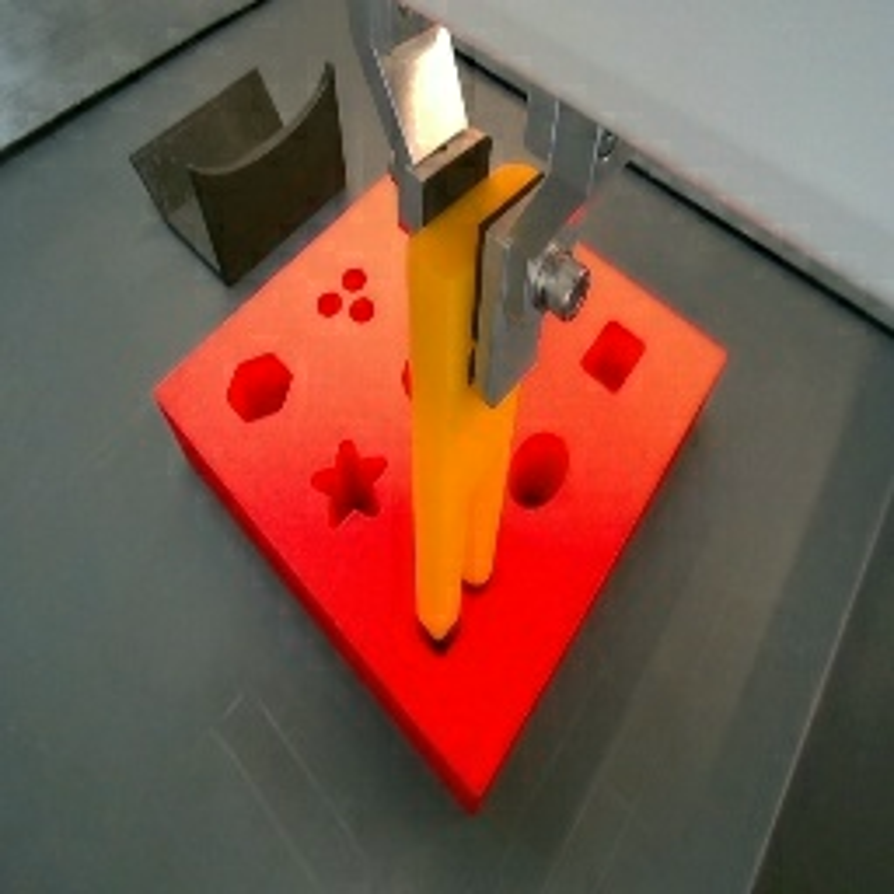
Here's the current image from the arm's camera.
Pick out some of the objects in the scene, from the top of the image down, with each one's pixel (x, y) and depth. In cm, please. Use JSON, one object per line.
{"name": "black curved holder", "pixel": [232, 179], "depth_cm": 35.7}
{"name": "red shape sorter board", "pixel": [295, 410], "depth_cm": 28.9}

